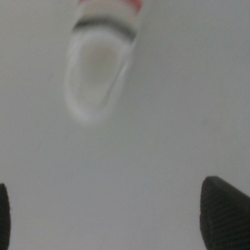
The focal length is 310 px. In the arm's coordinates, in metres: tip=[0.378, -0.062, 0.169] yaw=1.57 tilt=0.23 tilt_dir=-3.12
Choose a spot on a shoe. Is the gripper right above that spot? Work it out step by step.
Shoe: at (101, 69)
Going straight down, the gripper lands at: (103, 140)
Error right in the picture ≈ 0.000 m
Error up in the picture ≈ 0.057 m
Picture right, in the arm's axes = (cos(yaw), sin(yaw)) = (cos(1.57), sin(1.57)) = (0.001, 1.000)
Picture up, in the arm's axes = (-sin(yaw), cos(yaw)) = (-1.000, 0.001)
Move = error right * picture right + error up * picture up = 0.000 * (0.001, 1.000) + 0.057 * (-1.000, 0.001) = (-0.057, 0.000) m
Goal = tip + move = (0.378, -0.062) + (-0.057, 0.000) = (0.321, -0.062) m
Length of the move = sqrt((-0.057)^2 + 0.000^2) = 0.057 m
Lined up (within 0.02 m)? 0.057 >= 0.02, so no
